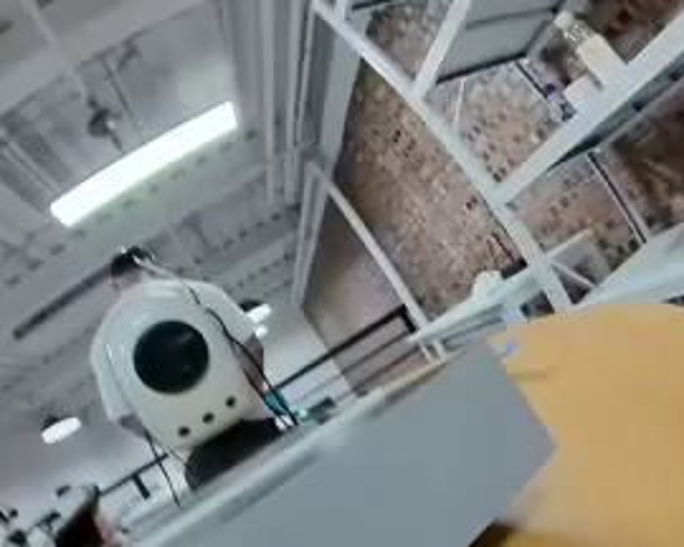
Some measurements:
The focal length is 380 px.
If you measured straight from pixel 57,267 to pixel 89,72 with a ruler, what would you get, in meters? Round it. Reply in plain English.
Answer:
The distance is about 1.7 metres.
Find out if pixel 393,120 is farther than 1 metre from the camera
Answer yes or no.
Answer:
yes
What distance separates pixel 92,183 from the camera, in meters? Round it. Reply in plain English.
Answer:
Pixel 92,183 sits about 1.9 metres away.
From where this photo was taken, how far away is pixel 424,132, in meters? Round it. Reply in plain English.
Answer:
Around 2.2 metres.
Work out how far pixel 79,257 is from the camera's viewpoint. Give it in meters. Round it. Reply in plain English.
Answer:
The depth is 2.8 metres.
